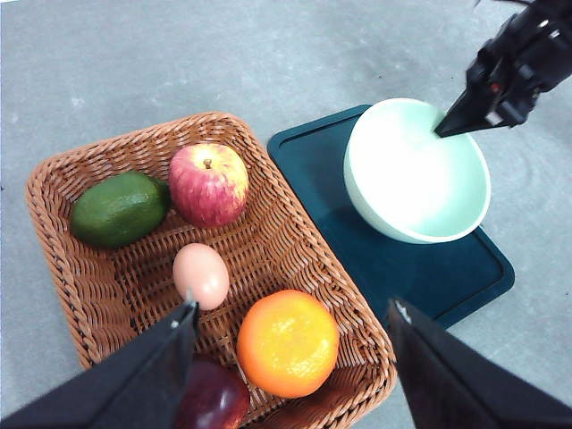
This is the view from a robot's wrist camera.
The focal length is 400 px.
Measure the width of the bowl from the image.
5.6 inches

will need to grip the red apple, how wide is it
2.7 inches

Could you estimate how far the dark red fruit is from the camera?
10.5 inches

